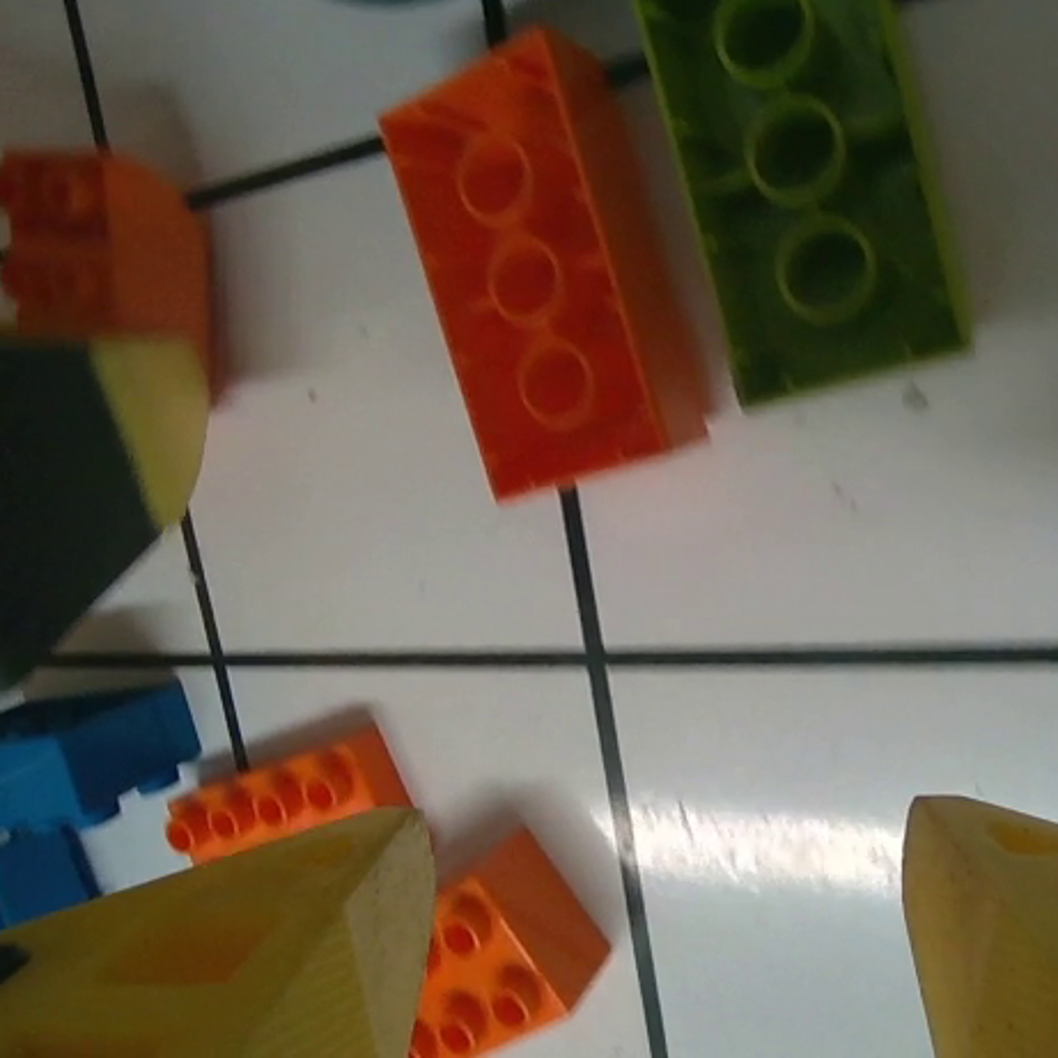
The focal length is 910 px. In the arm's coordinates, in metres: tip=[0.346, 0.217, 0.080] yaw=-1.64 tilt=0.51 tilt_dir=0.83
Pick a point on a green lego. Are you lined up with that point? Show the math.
Green lego: at (795, 161)
Going straight down, the gripper lands at: (818, 659)
Gap right in the picture ≈ 0.001 m
Gap up in the picture ≈ 0.077 m
Picture right, in the arm's axes = (cos(yaw), sin(yaw)) = (cos(-1.64), sin(-1.64)) = (-0.069, -0.998)
Picture up, in the arm's axes = (-sin(yaw), cos(yaw)) = (0.998, -0.069)
Move = gap right · picture right + gap up · picture up = 0.001 · (-0.069, -0.998) + 0.077 · (0.998, -0.069) = (0.077, -0.006) m
Goal = tip + move = (0.346, 0.217) + (0.077, -0.006) = (0.423, 0.211) m
Length of the move = √(0.077² + (-0.006)²) = 0.077 m
Lined up (within 0.02 m)? 0.077 ≥ 0.02, so no
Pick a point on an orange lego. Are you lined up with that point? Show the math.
Orange lego: at (545, 258)
Going straight down, the gripper lands at: (818, 659)
Gap right in the picture ≈ -0.038 m
Gap up in the picture ≈ 0.067 m
Picture right, in the arm's axes = (cos(yaw), sin(yaw)) = (cos(-1.64), sin(-1.64)) = (-0.069, -0.998)
Picture up, in the arm's axes = (-sin(yaw), cos(yaw)) = (0.998, -0.069)
Move = gap right · picture right + gap up · picture up = -0.038 · (-0.069, -0.998) + 0.067 · (0.998, -0.069) = (0.069, 0.033) m
Goal = tip + move = (0.346, 0.217) + (0.069, 0.033) = (0.415, 0.250) m
Length of the move = √(0.069² + 0.033²) = 0.076 m
Lined up (within 0.02 m)? 0.076 ≥ 0.02, so no
